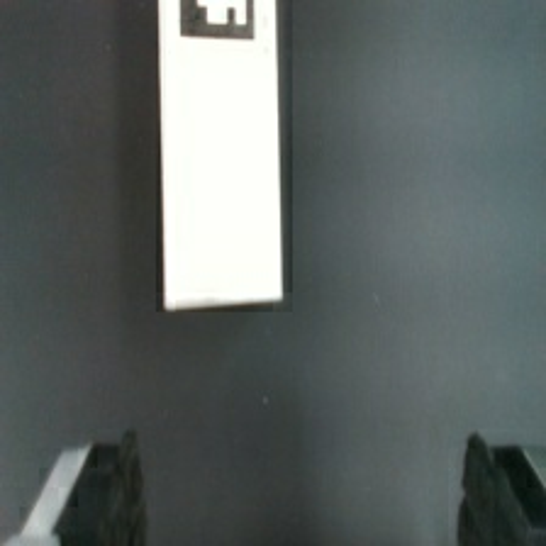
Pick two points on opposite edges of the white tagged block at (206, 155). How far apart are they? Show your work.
Physical span ~ 3.0 cm
Edge pixels: (162, 156), (279, 154)
Apparent span = sqrt((279 - 162)**2 + (156 - 154)**2) = 117 px
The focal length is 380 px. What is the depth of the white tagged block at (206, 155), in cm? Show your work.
Distance from the camera = focal length * physical span / apparent span = 380 * 3.0 / 117 = 9.7 cm
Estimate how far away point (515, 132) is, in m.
0.15
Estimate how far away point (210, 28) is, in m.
0.10
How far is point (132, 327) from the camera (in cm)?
12.6
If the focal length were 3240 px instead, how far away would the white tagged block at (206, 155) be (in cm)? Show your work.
Distance from the camera = focal length * physical span / apparent span = 3240 * 3.0 / 117 = 83.1 cm
